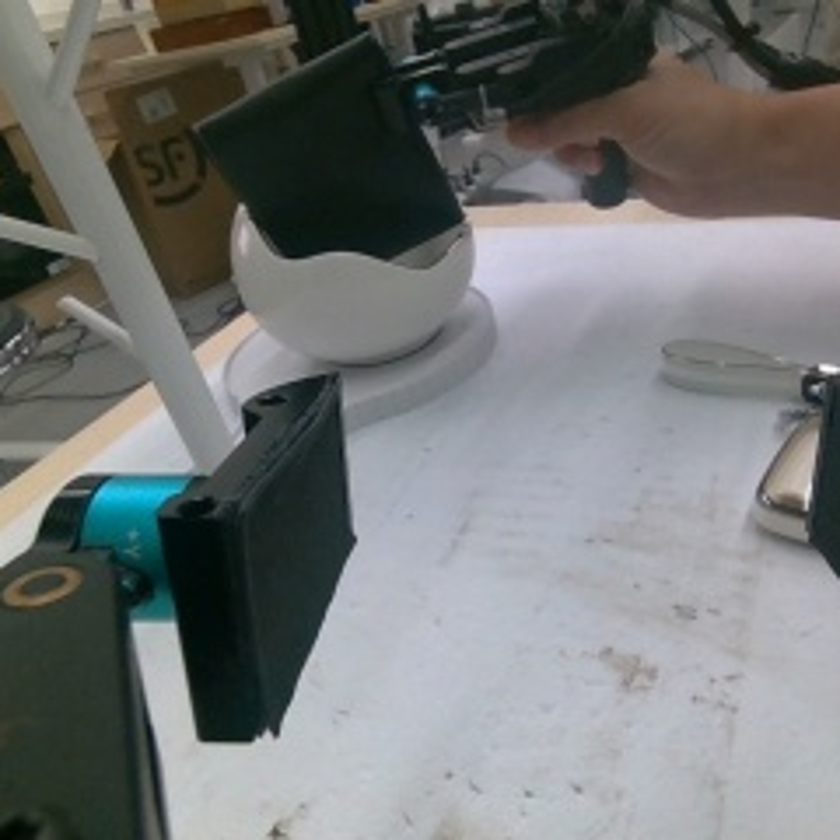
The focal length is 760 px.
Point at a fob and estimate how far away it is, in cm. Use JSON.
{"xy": [789, 481], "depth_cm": 28.9}
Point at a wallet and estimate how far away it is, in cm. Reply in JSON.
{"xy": [337, 162], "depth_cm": 37.2}
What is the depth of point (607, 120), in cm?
37.3
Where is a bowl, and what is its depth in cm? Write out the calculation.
Pixel: (348, 299)
Endpoints: (235, 281), (462, 299)
Size in pixels = √((462 - 235)² + (299 - 281)²) = 228 px
True size ≈ 12.0 cm
Distance from the camera = focal length · true size / size in pixels = 760 · 12.0 / 228 = 40.0 cm
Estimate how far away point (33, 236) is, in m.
0.266
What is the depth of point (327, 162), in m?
0.370
